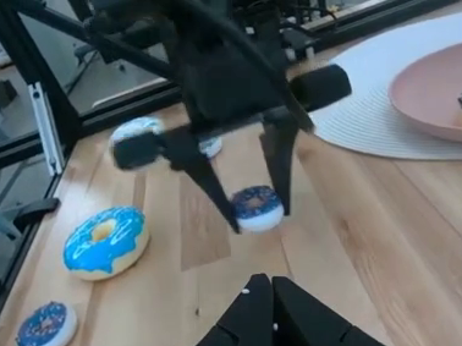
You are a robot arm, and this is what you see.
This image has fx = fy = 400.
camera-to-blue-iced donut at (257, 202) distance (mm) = 317
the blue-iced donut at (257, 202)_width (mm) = 36
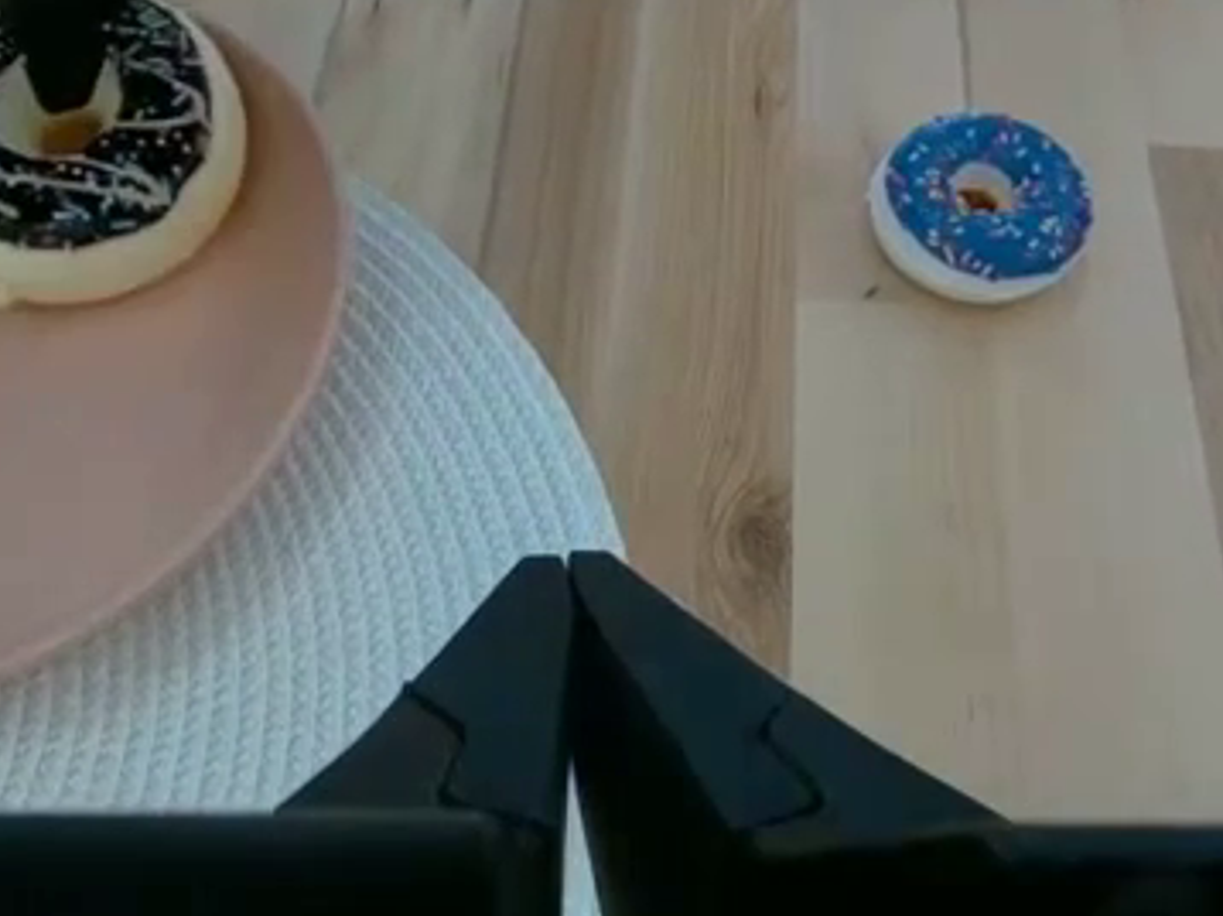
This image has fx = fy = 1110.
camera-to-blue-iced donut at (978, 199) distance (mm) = 254
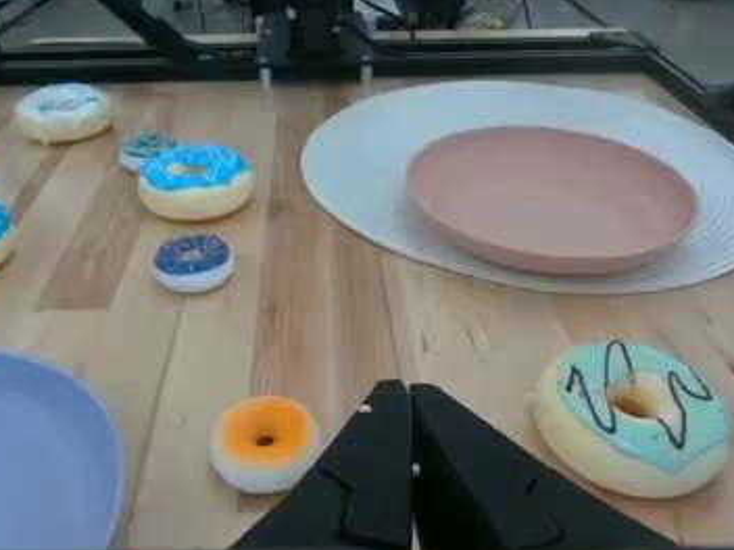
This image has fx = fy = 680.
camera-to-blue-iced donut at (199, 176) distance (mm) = 477
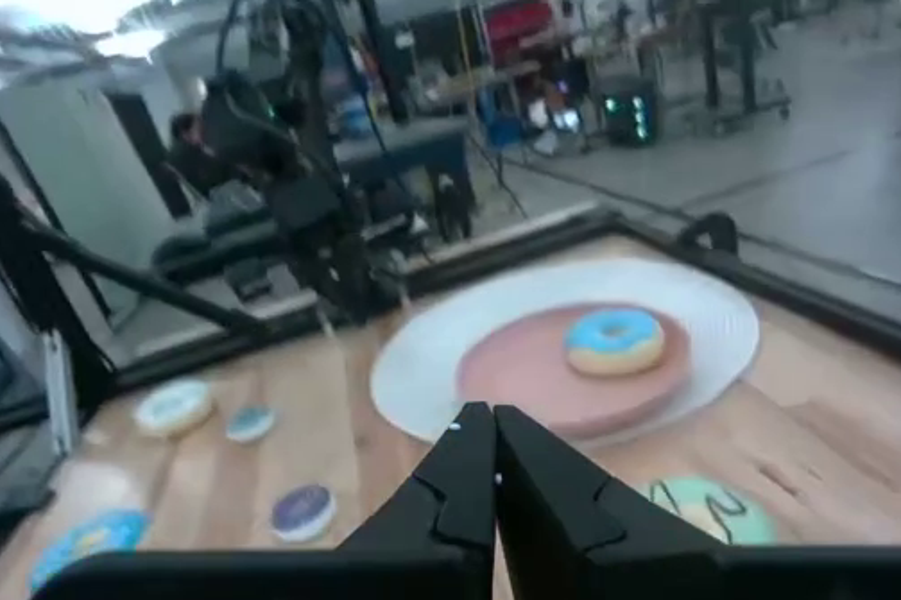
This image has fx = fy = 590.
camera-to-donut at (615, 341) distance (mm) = 473
